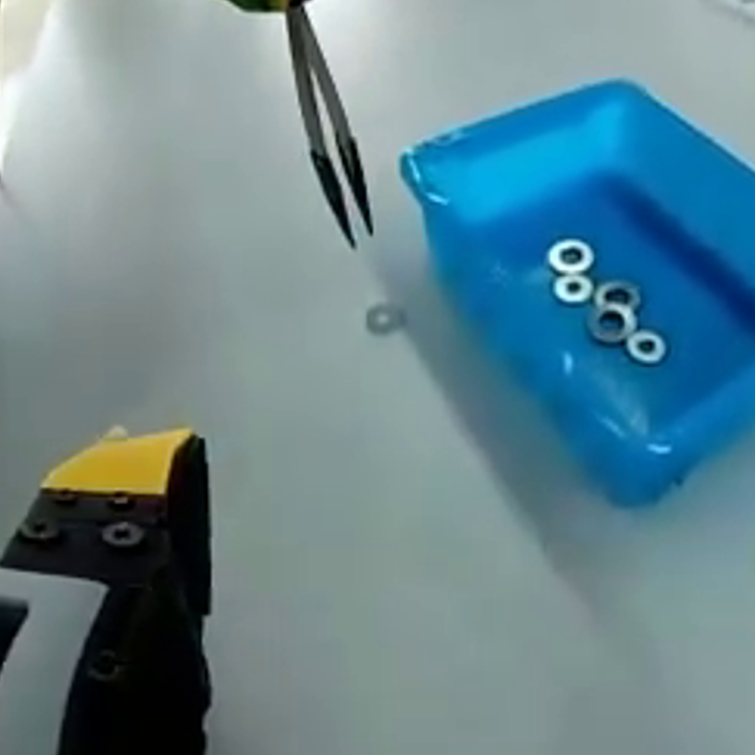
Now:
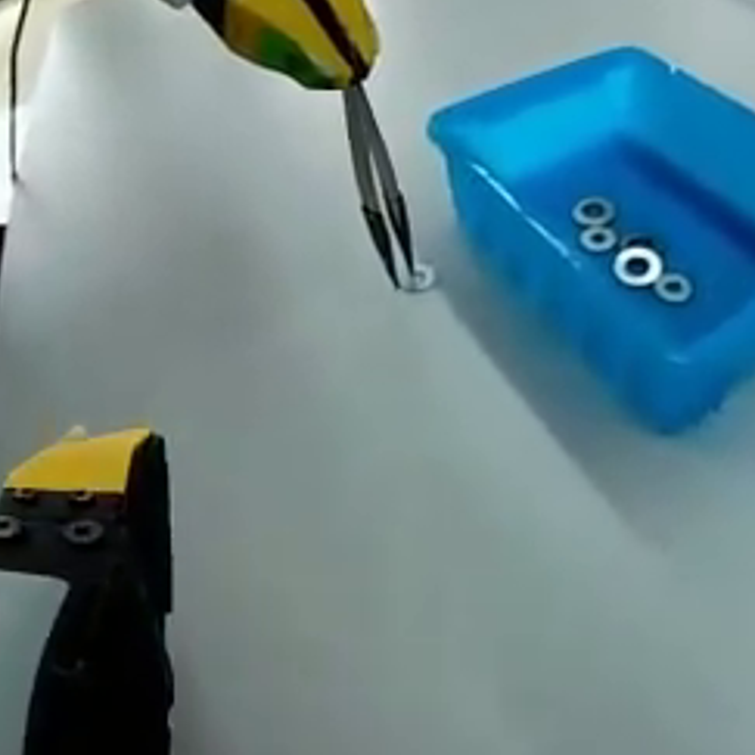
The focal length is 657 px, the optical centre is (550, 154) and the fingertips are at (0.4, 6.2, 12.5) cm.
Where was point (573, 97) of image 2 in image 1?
[559, 134]
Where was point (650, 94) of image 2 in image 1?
[640, 133]
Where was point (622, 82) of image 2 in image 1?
[612, 119]
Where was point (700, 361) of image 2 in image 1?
[664, 451]
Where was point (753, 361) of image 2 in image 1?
[725, 435]
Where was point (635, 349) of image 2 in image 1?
[599, 426]
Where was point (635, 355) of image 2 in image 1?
[599, 431]
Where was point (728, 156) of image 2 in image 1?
[717, 207]
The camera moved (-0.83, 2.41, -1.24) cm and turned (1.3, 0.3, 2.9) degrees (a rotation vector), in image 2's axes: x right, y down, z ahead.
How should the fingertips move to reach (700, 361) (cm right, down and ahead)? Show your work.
Match in image 1: (664, 451)
Lens distortion: too large to triangulate
Depth: about 17.6 cm
Right of the camera: about 4.2 cm
Down from the camera: about 5.9 cm
Offset = (right, down, depth) - fingertips = (4.2, 5.9, 17.6) - (0.4, 6.2, 12.5) = (3.8, -0.3, 5.1) cm
Between the fingers? no
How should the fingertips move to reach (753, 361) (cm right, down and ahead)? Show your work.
Match in image 1: (725, 435)
Lens distortion: too large to triangulate
Depth: about 21.0 cm
Right of the camera: about 7.0 cm
Down from the camera: about 7.1 cm
Offset = (right, down, depth) - fingertips = (7.0, 7.1, 21.0) - (0.4, 6.2, 12.5) = (6.6, 0.9, 8.5) cm
Between the fingers? no
